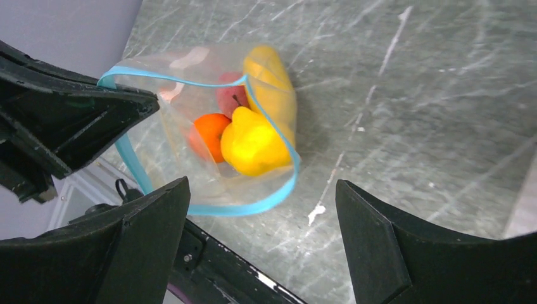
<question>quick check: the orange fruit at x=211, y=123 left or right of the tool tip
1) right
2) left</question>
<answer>2</answer>
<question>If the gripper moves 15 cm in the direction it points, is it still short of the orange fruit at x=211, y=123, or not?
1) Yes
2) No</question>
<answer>1</answer>
